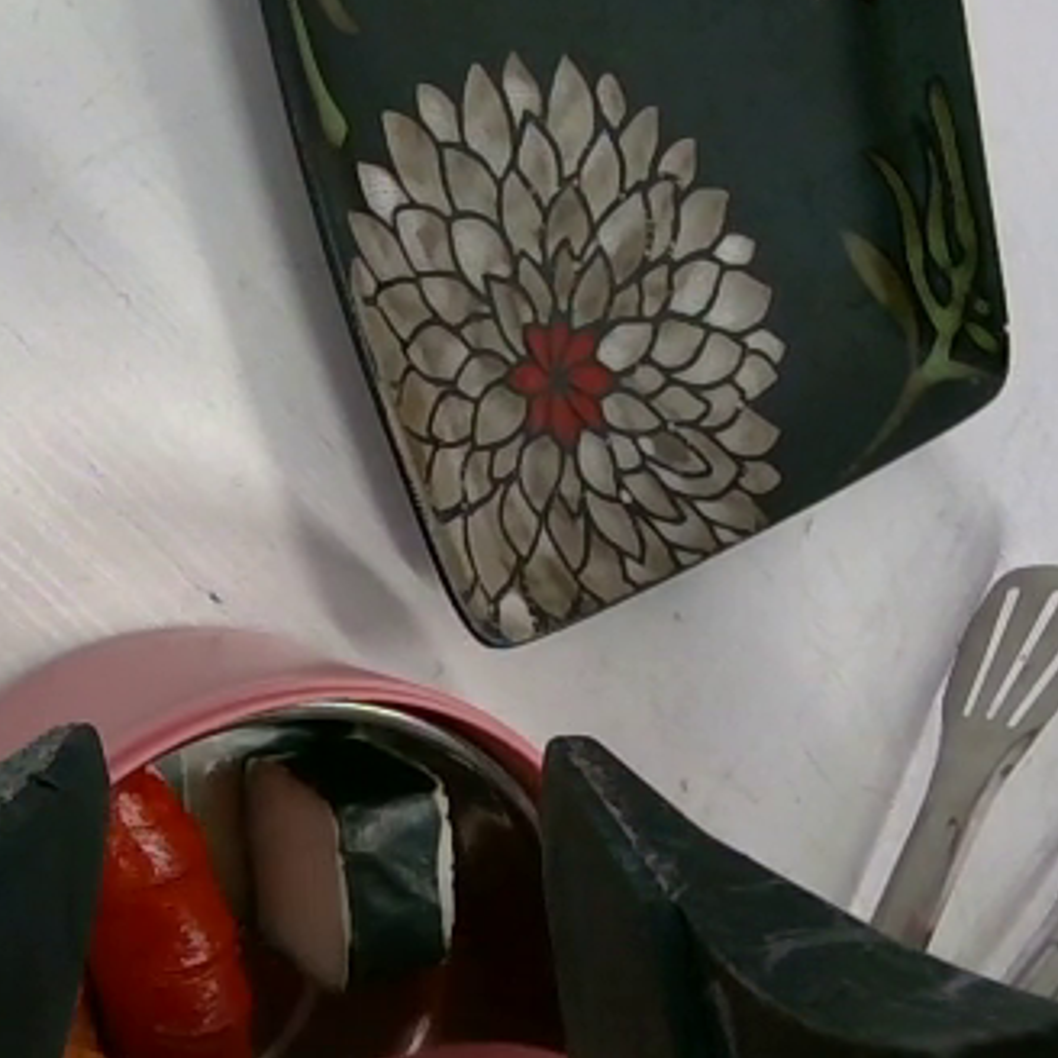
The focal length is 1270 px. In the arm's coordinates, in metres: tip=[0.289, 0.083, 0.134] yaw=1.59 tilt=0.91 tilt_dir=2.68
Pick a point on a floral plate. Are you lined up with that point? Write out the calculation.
Floral plate: pixel (633, 88)
Where the gripper would land if lowered straight down: (29, 646)
Gap right in the image ≈ 0.140 m
Gap up in the image ≈ 0.125 m
Image right, in the arm's axes = (cos(yaw), sin(yaw)) = (cos(1.59), sin(1.59)) = (-0.019, 1.000)
Image up, in the arm's axes = (-sin(yaw), cos(yaw)) = (-1.000, -0.019)
Move = gap right × image right + gap up × image up = 0.140 × (-0.019, 1.000) + 0.125 × (-1.000, -0.019) = (-0.128, 0.138) m
New position = tip + move = (0.289, 0.083) + (-0.128, 0.138) = (0.161, 0.221) m
Length of the move = √((-0.128)² + 0.138²) = 0.188 m
Lined up (within 0.02 m)? 0.188 ≥ 0.02, so no
